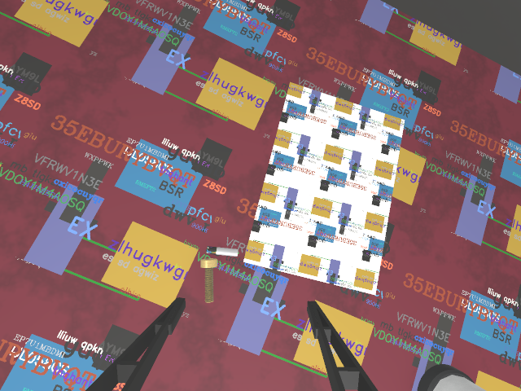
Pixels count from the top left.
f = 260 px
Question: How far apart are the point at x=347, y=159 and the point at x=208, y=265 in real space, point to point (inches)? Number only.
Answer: 11

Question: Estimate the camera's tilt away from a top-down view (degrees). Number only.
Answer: 12

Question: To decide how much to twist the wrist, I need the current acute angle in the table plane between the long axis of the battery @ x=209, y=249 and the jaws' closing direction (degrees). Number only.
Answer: 5

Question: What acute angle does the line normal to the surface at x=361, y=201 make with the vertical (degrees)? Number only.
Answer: 0

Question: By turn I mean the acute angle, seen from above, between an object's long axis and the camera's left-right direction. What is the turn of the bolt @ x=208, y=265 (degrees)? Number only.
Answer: 88

